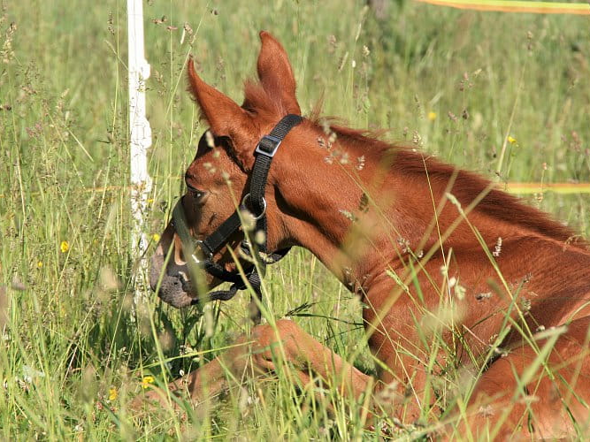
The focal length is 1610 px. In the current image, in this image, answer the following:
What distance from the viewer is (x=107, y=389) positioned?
5.57m

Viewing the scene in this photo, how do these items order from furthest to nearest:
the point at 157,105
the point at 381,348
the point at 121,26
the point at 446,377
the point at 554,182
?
the point at 121,26 > the point at 554,182 > the point at 157,105 > the point at 381,348 > the point at 446,377

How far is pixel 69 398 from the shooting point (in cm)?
581

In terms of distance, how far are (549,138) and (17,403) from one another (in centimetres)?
789

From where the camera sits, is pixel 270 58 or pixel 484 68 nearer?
pixel 270 58

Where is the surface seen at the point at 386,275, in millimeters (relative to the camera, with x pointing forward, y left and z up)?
(5867, -332, -198)

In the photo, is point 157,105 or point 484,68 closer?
point 157,105

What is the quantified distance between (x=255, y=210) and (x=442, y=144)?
256 inches

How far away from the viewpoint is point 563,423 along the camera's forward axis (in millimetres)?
4374

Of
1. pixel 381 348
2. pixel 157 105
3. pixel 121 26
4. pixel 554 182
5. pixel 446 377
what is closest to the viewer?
pixel 446 377

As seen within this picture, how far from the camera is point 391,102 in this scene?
13.2 meters

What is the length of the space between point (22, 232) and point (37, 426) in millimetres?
1597

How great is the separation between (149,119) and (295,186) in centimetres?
292

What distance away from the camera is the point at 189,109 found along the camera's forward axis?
37.8 ft

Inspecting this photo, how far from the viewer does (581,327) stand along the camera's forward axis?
15.4 ft

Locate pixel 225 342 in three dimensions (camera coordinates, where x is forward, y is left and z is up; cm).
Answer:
(730, 32, -55)

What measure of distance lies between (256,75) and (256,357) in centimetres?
113

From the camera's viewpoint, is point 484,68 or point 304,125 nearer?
point 304,125

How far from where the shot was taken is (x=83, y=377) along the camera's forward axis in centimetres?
518

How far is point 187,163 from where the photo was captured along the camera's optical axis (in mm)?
9165

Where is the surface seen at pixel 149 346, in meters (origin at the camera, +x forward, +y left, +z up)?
(6.92, 0.62, -0.54)

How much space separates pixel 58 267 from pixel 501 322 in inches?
85.2

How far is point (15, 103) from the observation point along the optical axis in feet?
28.5
